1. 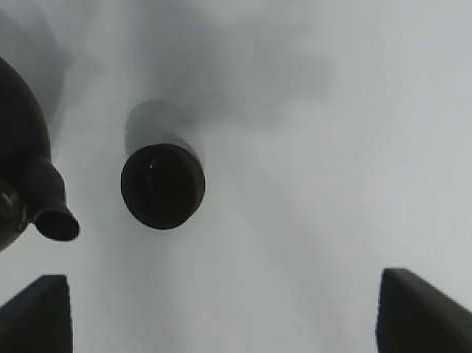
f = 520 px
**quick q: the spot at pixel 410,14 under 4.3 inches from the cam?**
no

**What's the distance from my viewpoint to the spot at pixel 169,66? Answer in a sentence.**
In camera coordinates, the spot at pixel 169,66 has a depth of 12.2 inches.

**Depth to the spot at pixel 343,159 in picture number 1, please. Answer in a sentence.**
Along the camera's viewing axis, the spot at pixel 343,159 in picture number 1 is 11.5 inches out.

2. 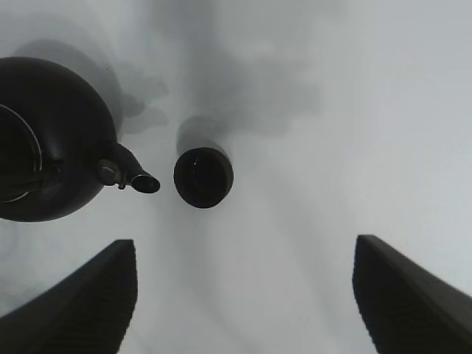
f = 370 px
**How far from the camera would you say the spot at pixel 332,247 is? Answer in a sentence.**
The spot at pixel 332,247 appears at a camera distance of 4.1 inches.

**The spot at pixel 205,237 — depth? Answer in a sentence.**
In camera coordinates, the spot at pixel 205,237 has a depth of 13.3 inches.

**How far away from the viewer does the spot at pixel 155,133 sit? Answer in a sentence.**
The spot at pixel 155,133 lies at roughly 13.2 inches from the camera.

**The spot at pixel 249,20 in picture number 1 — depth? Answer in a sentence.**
The spot at pixel 249,20 in picture number 1 appears at a camera distance of 11.5 inches.

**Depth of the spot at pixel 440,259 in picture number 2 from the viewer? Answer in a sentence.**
By my estimate, the spot at pixel 440,259 in picture number 2 is 10.8 inches from the camera.

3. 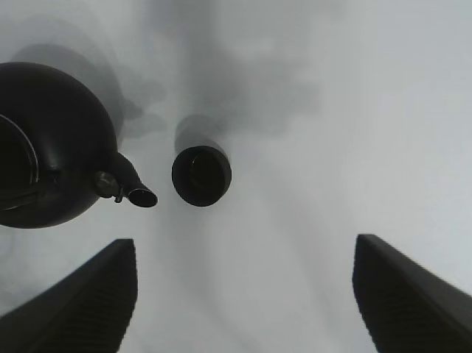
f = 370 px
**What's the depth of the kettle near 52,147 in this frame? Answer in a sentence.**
From where the picture was taken, the kettle near 52,147 is about 9.7 inches away.

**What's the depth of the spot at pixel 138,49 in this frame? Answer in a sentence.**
The distance from the camera to the spot at pixel 138,49 is 12.9 inches.

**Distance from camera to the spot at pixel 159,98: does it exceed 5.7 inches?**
yes

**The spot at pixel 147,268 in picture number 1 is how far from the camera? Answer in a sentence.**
The range from the camera to the spot at pixel 147,268 in picture number 1 is 13.5 inches.

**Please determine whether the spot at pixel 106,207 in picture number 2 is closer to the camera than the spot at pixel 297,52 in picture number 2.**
no

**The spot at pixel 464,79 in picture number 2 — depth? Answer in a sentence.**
The spot at pixel 464,79 in picture number 2 lies at roughly 9.9 inches from the camera.

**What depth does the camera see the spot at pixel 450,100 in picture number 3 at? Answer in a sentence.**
The range from the camera to the spot at pixel 450,100 in picture number 3 is 10.1 inches.

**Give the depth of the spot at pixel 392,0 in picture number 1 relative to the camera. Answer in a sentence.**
The distance from the camera to the spot at pixel 392,0 in picture number 1 is 10.6 inches.

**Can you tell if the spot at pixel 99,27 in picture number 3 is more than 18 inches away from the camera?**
no

